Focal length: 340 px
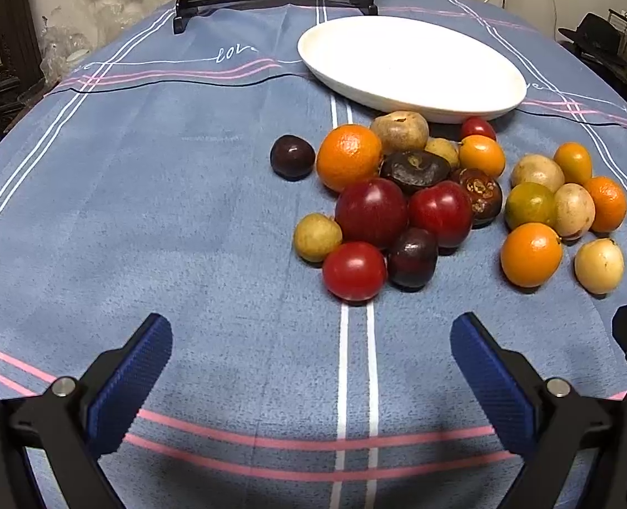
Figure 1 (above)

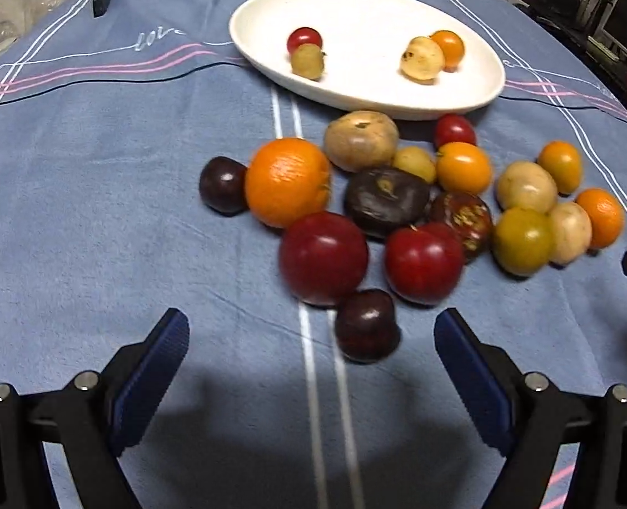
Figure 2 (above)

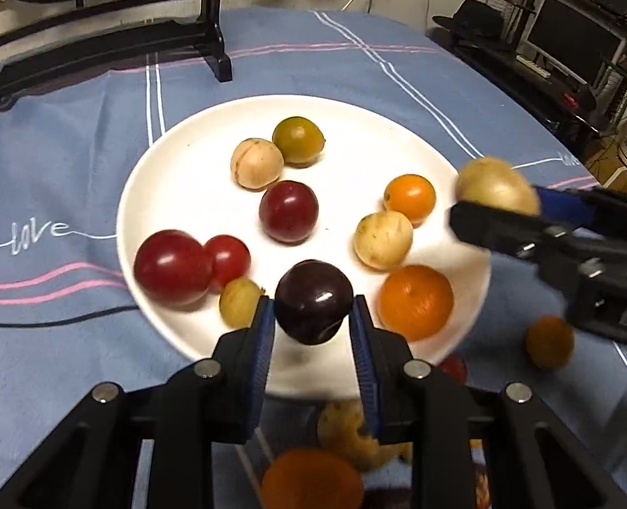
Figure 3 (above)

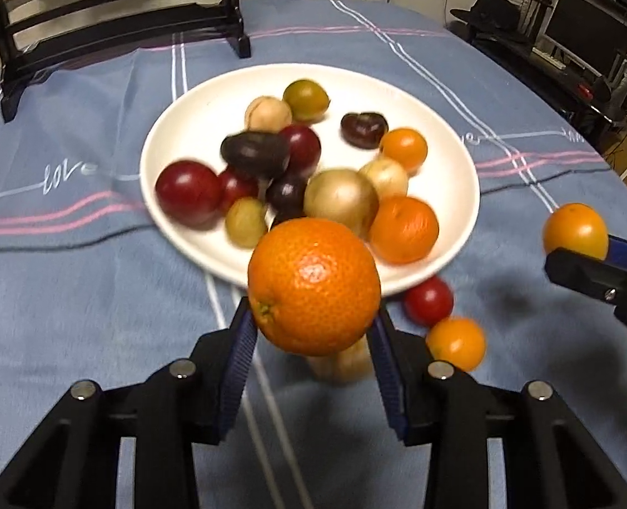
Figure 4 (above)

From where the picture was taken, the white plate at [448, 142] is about 10.6 inches away.
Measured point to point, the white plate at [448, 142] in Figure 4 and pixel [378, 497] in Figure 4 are 10.6 inches apart.
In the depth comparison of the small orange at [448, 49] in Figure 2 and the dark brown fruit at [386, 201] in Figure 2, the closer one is the dark brown fruit.
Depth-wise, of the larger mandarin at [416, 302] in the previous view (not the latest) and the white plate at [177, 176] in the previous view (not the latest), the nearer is the larger mandarin.
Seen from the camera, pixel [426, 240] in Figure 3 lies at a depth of 9.8 inches.
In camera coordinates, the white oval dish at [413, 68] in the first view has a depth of 13.3 inches.
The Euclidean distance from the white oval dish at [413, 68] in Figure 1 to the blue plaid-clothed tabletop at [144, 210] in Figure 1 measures 12.6 inches.
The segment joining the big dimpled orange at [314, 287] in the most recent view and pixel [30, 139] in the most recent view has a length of 14.1 inches.
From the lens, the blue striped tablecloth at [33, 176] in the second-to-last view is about 8.7 inches away.
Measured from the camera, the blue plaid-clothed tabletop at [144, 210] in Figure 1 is 8.5 inches away.
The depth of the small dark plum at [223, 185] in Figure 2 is 6.6 inches.
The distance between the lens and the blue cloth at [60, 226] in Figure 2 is 6.5 inches.
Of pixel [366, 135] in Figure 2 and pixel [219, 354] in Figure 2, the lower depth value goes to pixel [219, 354] in Figure 2.
